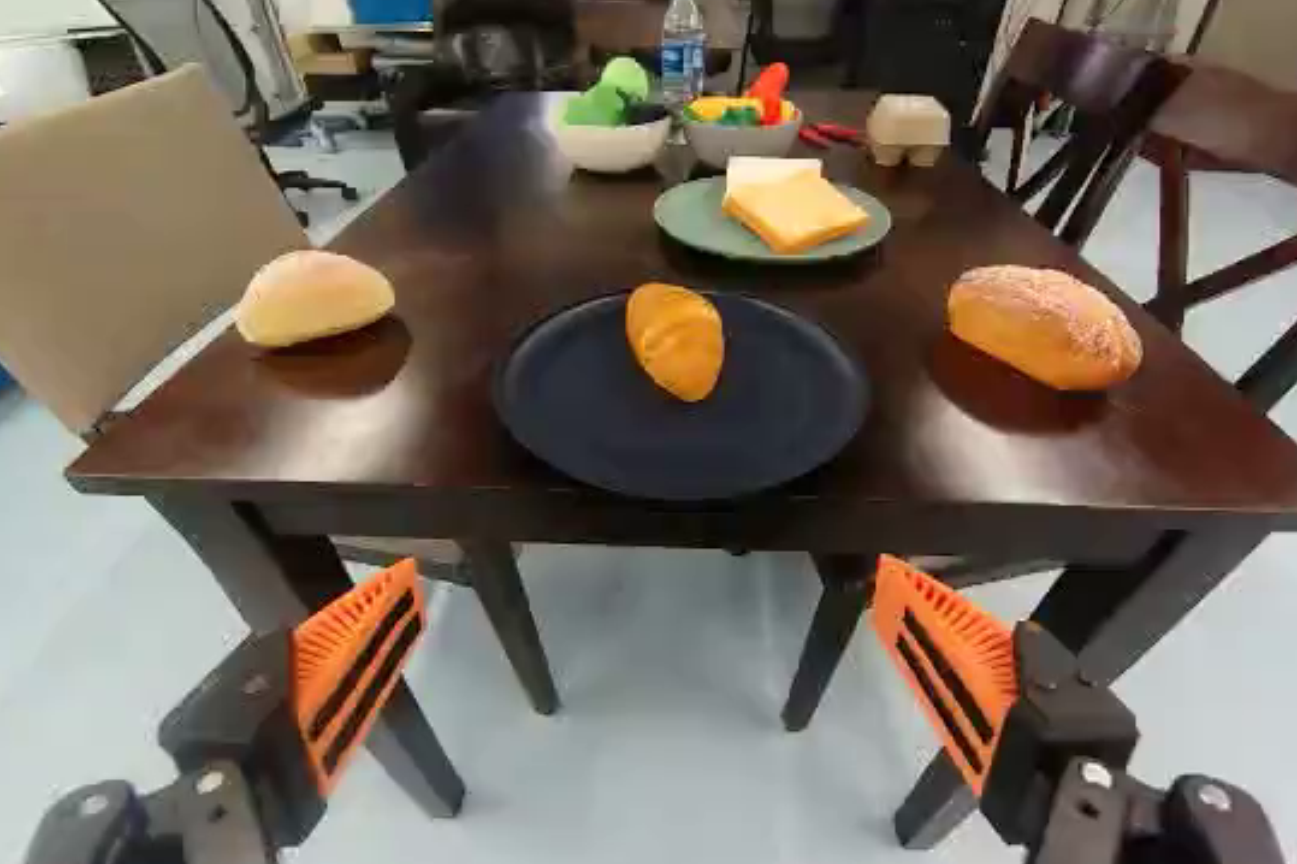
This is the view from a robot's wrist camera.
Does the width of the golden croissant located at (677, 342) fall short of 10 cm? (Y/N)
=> Y
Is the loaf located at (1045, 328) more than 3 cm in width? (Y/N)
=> Y
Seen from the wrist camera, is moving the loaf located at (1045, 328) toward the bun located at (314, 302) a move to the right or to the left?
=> left
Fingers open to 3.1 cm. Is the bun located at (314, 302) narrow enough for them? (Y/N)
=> N
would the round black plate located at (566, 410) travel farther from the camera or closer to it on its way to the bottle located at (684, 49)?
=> farther
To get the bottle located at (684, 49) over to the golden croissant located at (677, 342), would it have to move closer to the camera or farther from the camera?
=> closer
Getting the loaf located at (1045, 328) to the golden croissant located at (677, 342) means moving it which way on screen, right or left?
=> left
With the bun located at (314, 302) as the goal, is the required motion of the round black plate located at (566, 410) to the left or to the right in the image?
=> left
